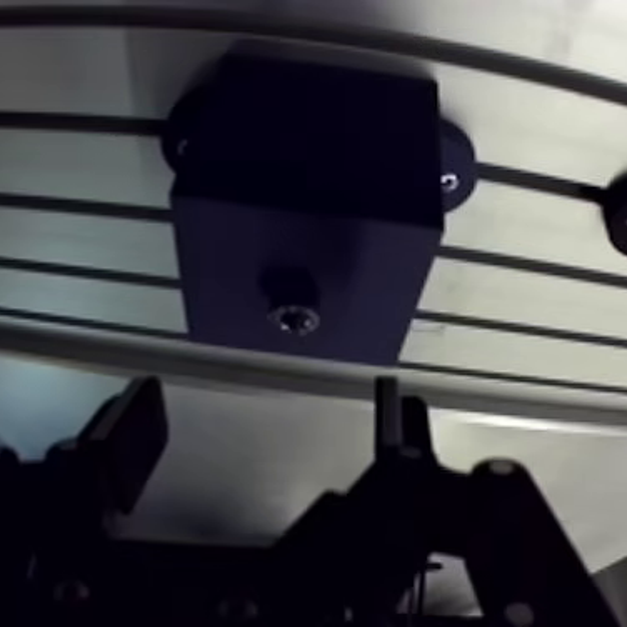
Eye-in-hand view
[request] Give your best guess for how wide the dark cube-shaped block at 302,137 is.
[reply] Approx. 73mm
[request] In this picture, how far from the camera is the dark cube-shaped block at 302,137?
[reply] Approx. 181mm
